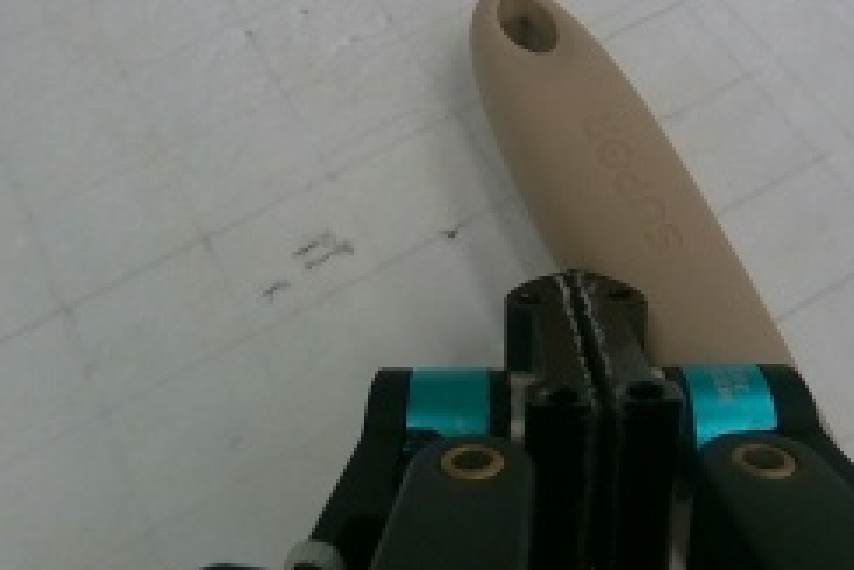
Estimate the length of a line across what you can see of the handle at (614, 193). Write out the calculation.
Real size ~ 2.0 cm
Edges: (544, 236), (676, 157)
Apparent size = sqrt((676 - 544)**2 + (236 - 157)**2) = 154 px
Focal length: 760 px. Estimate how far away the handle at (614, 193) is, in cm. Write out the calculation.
Distance from the camera = focal length * real size / apparent size = 760 * 2.0 / 154 = 9.9 cm
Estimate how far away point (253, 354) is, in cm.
11.7
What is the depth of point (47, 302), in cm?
12.1
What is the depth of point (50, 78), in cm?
13.7
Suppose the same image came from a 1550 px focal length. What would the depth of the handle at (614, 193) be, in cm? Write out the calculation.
Distance from the camera = focal length * real size / apparent size = 1550 * 2.0 / 154 = 20.1 cm
